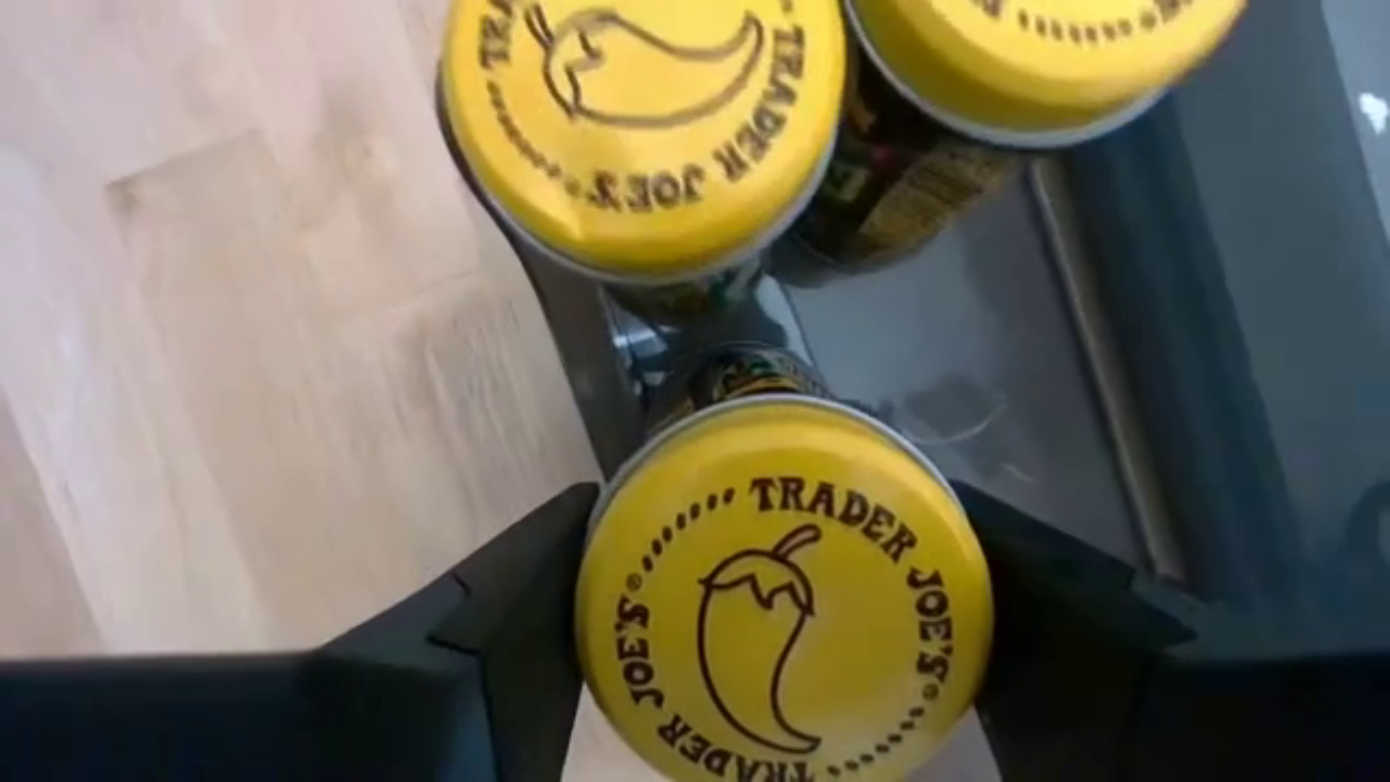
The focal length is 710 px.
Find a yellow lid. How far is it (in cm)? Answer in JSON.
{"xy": [785, 611], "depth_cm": 7.9}
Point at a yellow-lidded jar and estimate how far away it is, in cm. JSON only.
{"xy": [1030, 72], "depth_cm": 7.8}
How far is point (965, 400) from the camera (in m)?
0.19
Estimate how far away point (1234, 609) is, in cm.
18.8
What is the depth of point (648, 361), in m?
0.19
